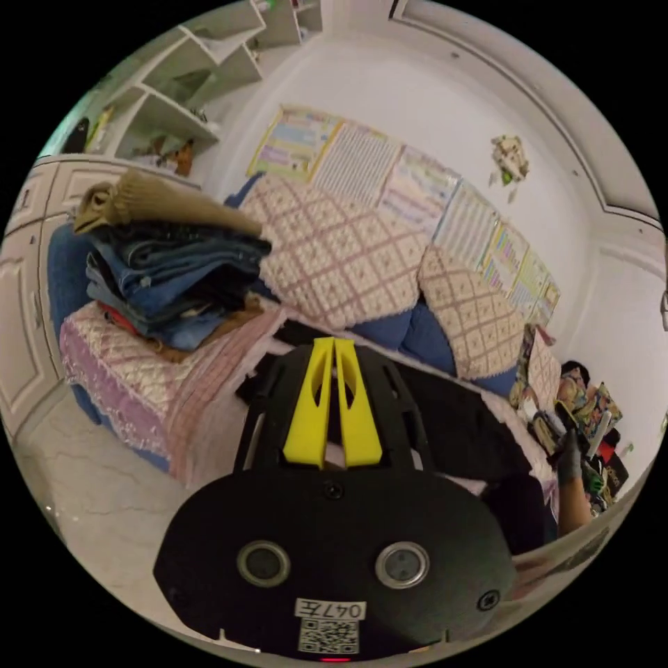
**Question:** The point at column 331, row 261 is it farther from camera than the point at column 229, row 176?
**Answer:** No

**Question:** Figure out whether the point at column 334, row 272 or the point at column 236, row 234 is nearer the camera.
**Answer:** The point at column 236, row 234

**Question:** Depth reading at the point at column 488, row 393?
**Answer:** 1.62 m

**Question:** What's the depth to the point at column 402, row 279?
**Answer:** 1.36 m

**Question:** I'd like the distance from the camera to the point at column 505, row 270.
**Answer:** 1.93 m

**Question:** Next, the distance between the point at column 229, row 176 and the point at column 505, row 270.
**Answer:** 3.54 m

**Question:** Straight-line distance, the point at column 334, row 272 to the point at column 236, row 234?
**Answer:** 0.74 m

